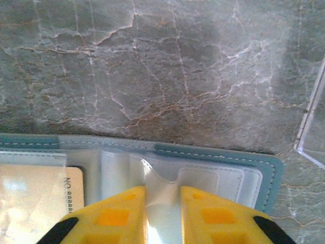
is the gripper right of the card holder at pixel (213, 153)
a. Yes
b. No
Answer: b
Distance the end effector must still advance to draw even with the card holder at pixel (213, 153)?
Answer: 6mm.
